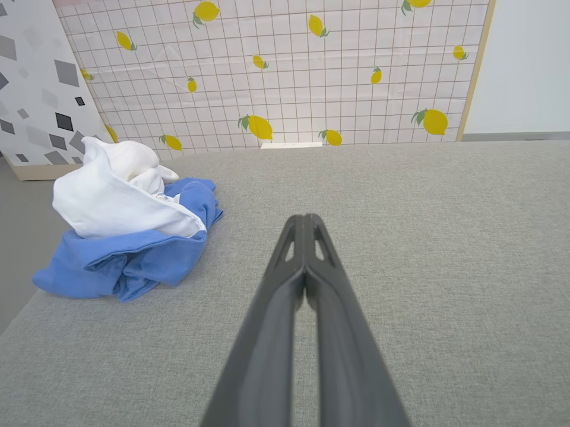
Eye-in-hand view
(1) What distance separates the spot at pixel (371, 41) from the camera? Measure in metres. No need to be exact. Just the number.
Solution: 0.81
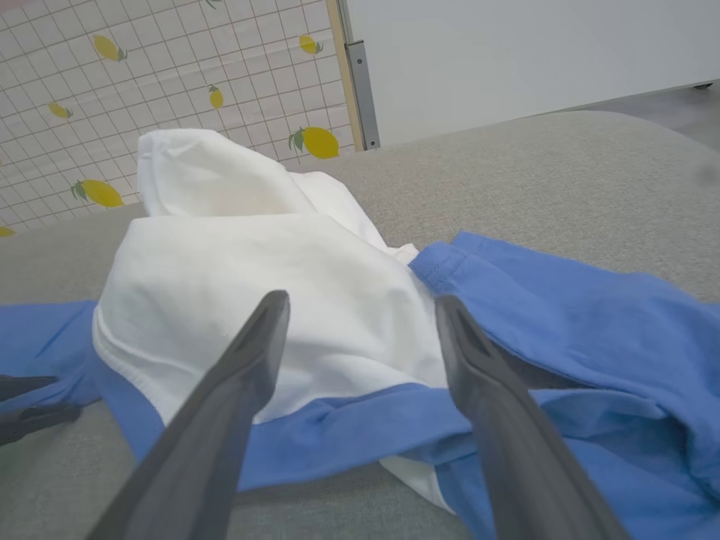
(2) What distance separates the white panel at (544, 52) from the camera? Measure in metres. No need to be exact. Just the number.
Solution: 1.00
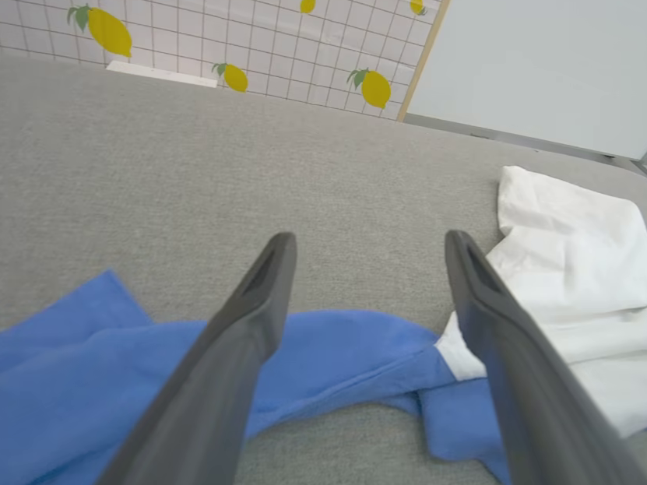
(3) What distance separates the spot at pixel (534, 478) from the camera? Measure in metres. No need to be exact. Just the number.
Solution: 0.06
